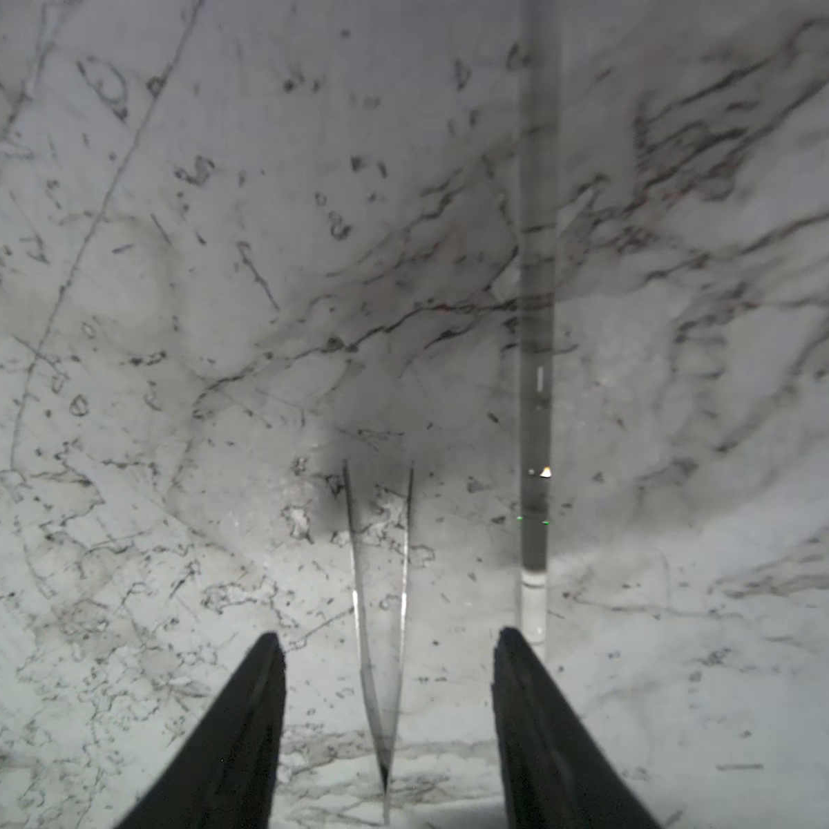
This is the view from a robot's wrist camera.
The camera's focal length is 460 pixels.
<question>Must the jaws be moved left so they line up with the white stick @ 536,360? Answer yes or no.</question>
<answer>no</answer>
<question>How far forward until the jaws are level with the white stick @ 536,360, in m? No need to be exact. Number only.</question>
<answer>0.02</answer>
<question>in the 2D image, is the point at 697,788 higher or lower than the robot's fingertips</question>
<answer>lower</answer>
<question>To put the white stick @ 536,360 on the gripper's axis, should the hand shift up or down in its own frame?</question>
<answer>up</answer>
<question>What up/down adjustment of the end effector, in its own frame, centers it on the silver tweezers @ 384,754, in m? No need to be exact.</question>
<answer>0.07 down</answer>
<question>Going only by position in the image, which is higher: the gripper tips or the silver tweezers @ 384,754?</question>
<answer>the gripper tips</answer>
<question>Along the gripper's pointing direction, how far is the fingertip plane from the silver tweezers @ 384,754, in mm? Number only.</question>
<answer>19</answer>
